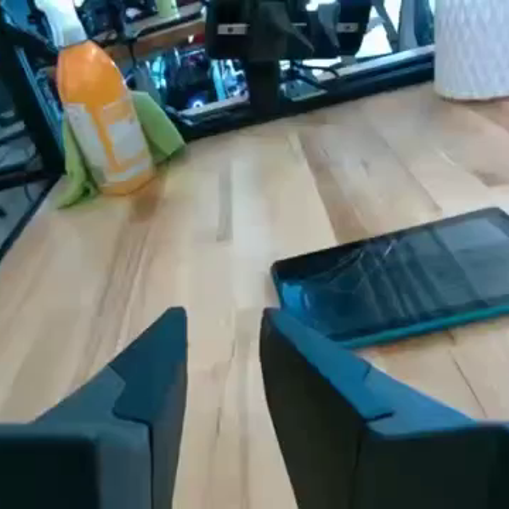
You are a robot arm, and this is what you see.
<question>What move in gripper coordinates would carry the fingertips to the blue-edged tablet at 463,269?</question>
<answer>18.4 centimeters to the right; 7.0 centimeters down; 21.0 centimeters forward</answer>
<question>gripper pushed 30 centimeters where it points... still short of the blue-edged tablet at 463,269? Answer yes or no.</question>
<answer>no</answer>
